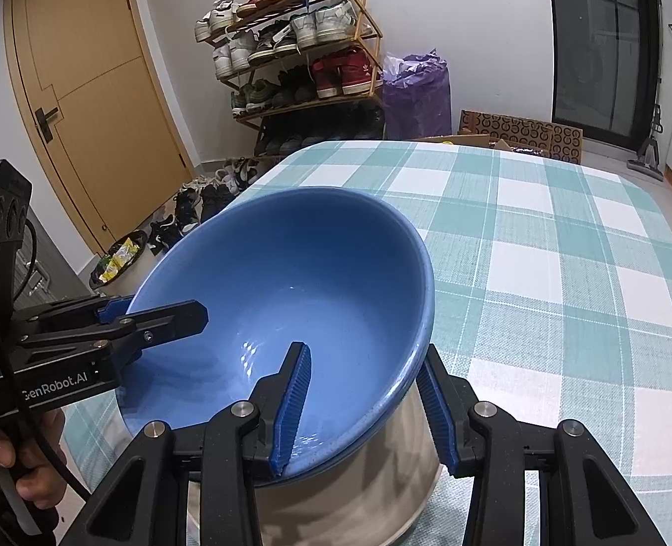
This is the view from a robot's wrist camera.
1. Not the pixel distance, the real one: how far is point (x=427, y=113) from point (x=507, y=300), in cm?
about 82.1 cm
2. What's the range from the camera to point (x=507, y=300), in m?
about 0.240 m
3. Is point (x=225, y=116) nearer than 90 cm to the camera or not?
no
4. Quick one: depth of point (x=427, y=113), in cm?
about 84.9 cm
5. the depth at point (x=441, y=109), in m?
about 0.893 m
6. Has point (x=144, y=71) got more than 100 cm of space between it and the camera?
yes
